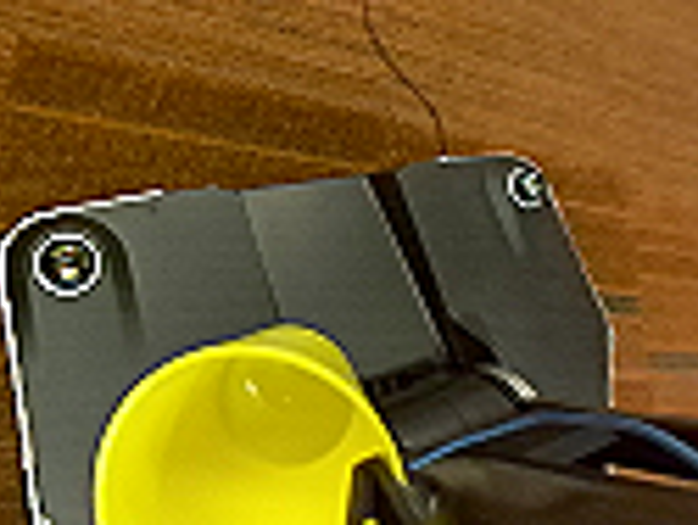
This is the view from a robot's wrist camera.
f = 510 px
what depth is the point at (583, 92) at
[mm]
approximately 1248 millimetres
Give me the range from the camera to the point at (270, 125). [mm]
approximately 854 millimetres
How far does the point at (460, 360) lie from the point of view of this shot? [mm]
approximately 573 millimetres
How far back from the lens is the point at (499, 80)? [mm]
approximately 1133 millimetres
